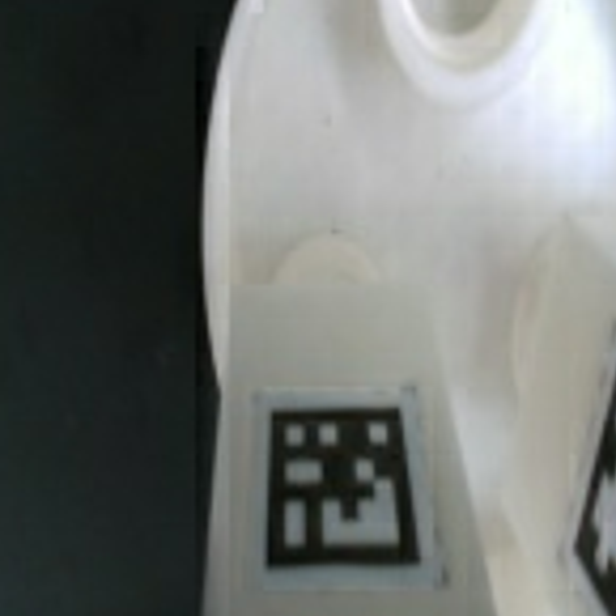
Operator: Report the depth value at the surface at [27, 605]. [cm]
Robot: 19.0 cm
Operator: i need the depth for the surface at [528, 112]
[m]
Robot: 0.148 m
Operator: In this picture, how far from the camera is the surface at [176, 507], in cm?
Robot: 18.0 cm
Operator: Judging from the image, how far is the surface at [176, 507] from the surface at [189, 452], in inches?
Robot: 0.4 in
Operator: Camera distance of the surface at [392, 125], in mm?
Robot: 151 mm
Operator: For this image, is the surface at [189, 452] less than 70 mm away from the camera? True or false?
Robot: False
